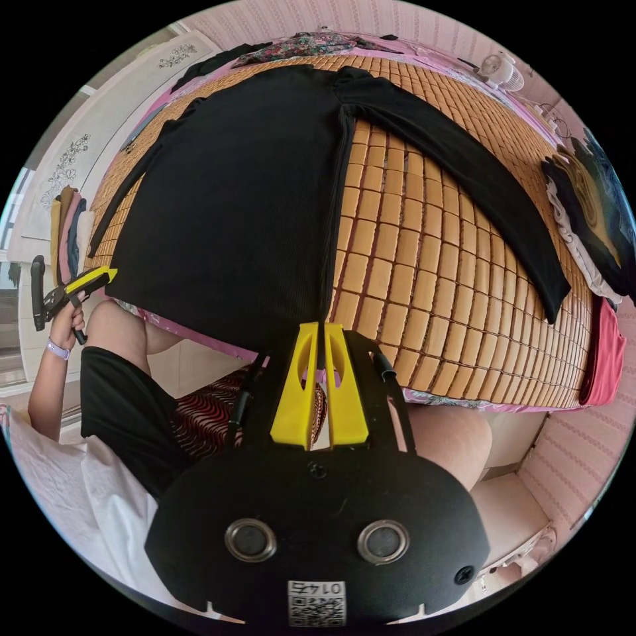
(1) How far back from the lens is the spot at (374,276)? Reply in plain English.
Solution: The spot at (374,276) sits 158 millimeters from the camera.
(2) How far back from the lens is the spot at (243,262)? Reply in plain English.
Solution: The spot at (243,262) sits 172 millimeters from the camera.
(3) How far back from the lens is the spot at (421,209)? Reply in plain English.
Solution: The spot at (421,209) sits 147 millimeters from the camera.
